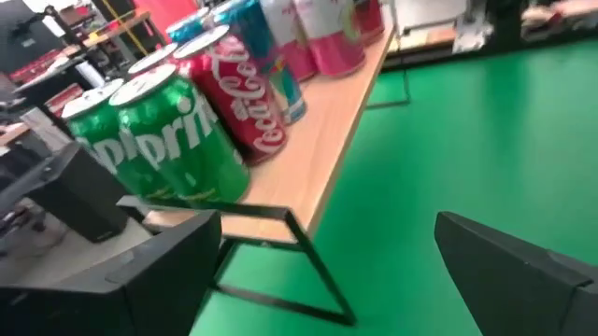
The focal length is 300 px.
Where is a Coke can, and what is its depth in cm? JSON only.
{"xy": [217, 63], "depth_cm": 24.6}
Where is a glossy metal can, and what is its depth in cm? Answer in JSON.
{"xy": [161, 56], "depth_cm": 28.5}
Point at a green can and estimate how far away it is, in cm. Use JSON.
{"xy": [166, 116], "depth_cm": 21.1}
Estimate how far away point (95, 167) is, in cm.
212.5
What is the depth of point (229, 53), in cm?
24.9
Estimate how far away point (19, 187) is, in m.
1.92
